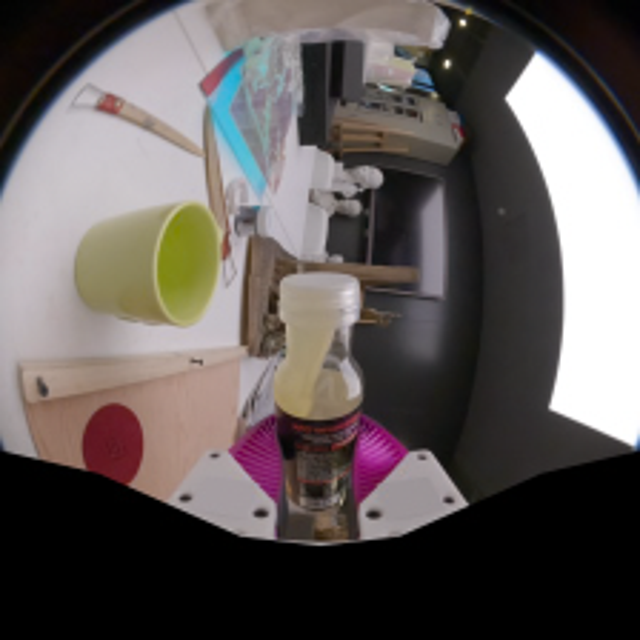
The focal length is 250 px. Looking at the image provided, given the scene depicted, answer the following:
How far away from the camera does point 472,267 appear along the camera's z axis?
249.2 cm

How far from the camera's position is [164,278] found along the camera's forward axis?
6.56 inches

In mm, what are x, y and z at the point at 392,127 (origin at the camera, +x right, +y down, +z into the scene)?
(765, -2056, 1993)

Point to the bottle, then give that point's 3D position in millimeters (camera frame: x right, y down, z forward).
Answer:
[315,358], at (-2, 16, 101)

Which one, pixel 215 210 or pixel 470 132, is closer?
pixel 215 210

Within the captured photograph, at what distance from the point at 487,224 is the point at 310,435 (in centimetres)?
319.9

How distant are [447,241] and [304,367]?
2862 millimetres

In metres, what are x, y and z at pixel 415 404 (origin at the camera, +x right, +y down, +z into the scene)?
(1.061, 0.966, 2.562)

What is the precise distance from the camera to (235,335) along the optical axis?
46.9cm

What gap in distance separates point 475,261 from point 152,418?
10.288 feet

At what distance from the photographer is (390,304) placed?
254.4 cm

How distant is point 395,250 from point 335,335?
101.83 inches

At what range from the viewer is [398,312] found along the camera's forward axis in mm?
2542

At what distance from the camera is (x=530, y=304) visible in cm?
164.0

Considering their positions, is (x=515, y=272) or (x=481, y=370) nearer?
(x=515, y=272)

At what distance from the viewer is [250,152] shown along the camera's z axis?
315 millimetres

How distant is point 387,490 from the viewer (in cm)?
7.3

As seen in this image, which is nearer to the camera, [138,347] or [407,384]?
[138,347]

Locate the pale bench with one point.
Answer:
[64,244]
